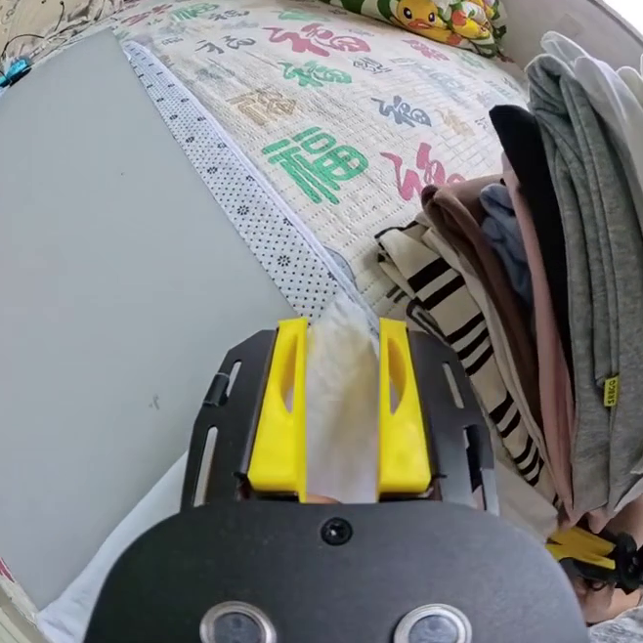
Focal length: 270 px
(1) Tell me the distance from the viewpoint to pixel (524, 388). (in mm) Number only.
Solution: 209
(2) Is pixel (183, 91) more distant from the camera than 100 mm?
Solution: yes
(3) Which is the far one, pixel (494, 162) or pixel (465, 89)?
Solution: pixel (465, 89)
